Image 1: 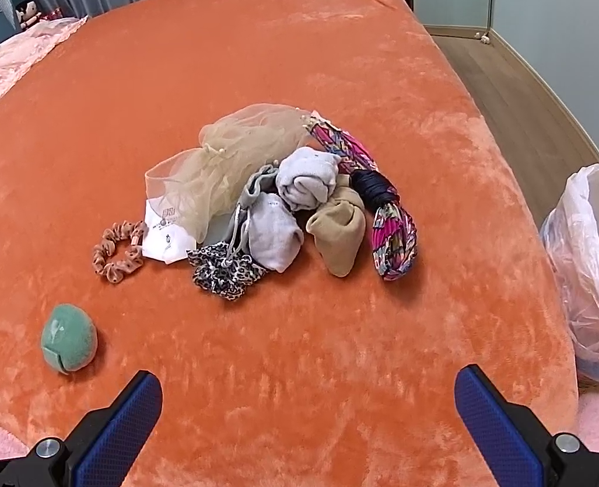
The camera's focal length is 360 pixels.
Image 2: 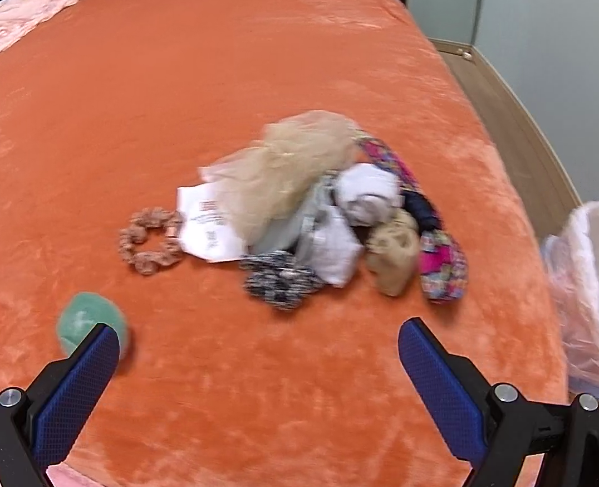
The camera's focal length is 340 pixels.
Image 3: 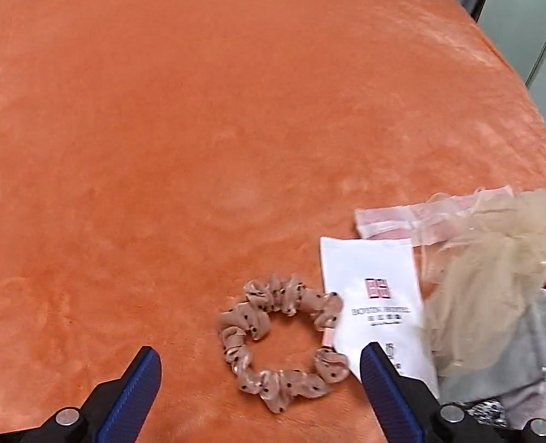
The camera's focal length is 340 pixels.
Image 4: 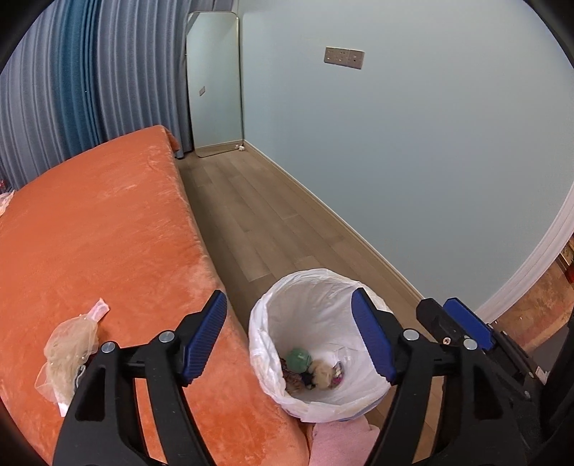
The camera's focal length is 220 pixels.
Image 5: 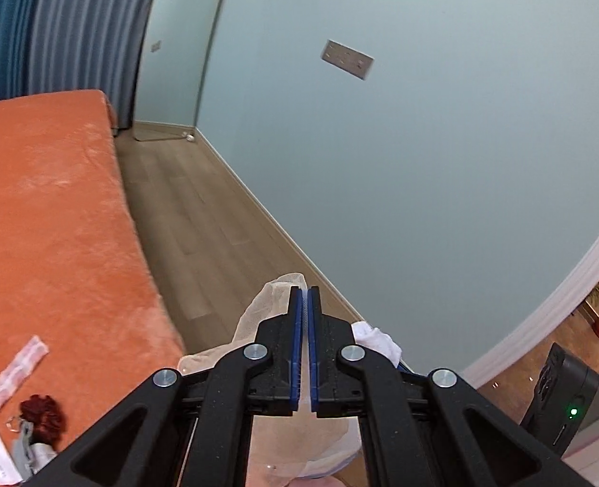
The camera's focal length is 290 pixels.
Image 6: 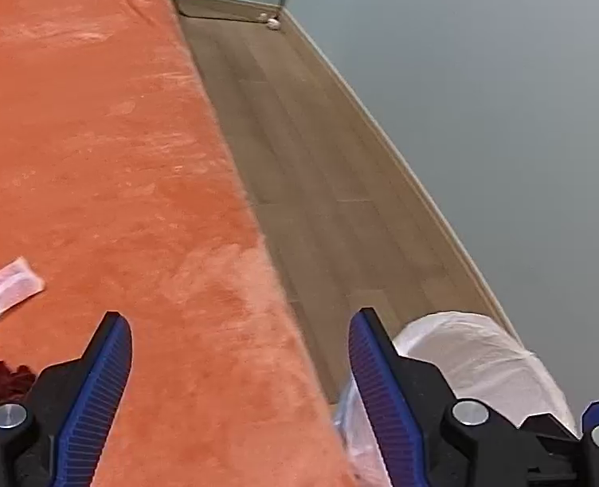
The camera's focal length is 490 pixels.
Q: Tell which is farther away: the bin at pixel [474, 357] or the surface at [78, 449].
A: The bin at pixel [474, 357]
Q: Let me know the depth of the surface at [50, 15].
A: 67.8 cm
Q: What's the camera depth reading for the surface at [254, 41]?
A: 189.7 cm
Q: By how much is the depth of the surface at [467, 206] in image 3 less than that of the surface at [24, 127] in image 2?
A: 18.4 cm
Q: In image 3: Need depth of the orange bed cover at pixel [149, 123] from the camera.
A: 27.3 cm
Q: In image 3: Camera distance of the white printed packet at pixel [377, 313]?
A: 19.0 cm
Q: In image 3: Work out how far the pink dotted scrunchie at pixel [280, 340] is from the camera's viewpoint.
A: 18.1 cm
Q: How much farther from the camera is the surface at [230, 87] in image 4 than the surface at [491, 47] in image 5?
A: 108.8 cm
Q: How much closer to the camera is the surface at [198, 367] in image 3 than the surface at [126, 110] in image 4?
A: 108.5 cm
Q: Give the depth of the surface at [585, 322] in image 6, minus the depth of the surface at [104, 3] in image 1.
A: -66.4 cm
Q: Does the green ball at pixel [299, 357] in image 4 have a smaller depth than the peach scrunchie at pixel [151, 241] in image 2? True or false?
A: False
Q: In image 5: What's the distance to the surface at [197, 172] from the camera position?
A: 170.1 cm
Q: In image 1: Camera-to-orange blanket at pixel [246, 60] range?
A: 61.2 cm
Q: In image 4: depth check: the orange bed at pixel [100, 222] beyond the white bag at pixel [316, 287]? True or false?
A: True
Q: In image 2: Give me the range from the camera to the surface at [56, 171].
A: 38.6 cm
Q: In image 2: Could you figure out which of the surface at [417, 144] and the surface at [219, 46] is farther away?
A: The surface at [219, 46]
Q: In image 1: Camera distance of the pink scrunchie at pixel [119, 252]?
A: 36.4 cm
